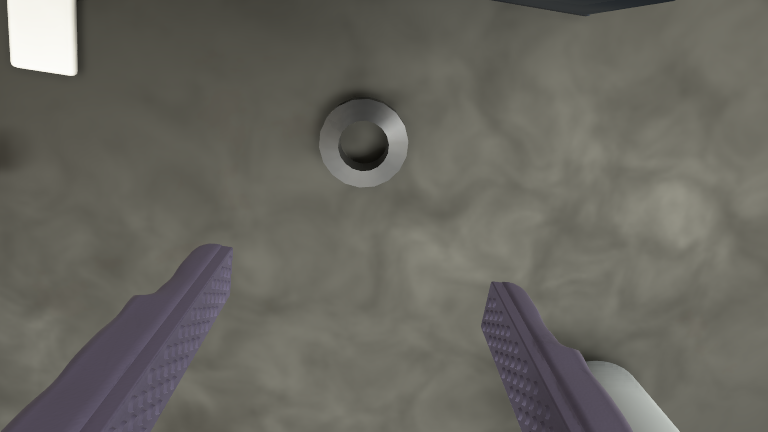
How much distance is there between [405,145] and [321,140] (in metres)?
0.060

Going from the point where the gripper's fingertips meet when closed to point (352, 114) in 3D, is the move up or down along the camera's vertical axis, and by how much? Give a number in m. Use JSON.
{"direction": "up", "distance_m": 0.093}

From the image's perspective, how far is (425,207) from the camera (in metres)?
0.409

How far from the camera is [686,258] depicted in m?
0.427

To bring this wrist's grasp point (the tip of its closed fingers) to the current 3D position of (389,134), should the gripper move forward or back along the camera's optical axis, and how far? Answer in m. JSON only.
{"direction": "forward", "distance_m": 0.199}

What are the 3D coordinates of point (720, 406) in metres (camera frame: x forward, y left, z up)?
(0.471, -0.303, -0.171)

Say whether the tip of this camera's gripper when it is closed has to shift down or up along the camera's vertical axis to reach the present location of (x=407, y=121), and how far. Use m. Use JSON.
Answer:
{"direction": "up", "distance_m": 0.093}

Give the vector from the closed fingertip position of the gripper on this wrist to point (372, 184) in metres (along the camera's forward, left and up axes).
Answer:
(0.216, 0.001, 0.046)

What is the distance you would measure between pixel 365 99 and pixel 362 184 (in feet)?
0.199

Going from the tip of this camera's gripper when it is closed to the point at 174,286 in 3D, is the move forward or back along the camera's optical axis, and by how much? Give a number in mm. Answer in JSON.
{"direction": "back", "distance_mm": 36}

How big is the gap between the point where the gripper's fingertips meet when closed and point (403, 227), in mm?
248

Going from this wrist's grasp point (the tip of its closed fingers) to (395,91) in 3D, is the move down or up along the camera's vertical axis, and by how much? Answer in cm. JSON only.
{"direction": "up", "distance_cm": 11.3}

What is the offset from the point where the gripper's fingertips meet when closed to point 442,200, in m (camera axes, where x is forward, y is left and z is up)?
(0.241, -0.053, 0.035)

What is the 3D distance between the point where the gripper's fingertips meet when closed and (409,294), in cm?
26.9

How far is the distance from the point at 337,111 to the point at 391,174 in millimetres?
59

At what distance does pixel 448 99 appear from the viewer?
38.4cm

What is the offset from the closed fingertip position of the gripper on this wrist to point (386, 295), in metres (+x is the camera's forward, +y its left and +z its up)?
(0.265, -0.009, -0.043)

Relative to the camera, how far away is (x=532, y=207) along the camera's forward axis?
0.411 metres

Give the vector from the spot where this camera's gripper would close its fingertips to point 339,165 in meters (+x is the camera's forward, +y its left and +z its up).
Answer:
(0.207, 0.024, 0.059)

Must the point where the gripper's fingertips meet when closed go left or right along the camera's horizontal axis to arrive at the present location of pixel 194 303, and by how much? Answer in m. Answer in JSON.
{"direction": "left", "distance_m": 0.038}
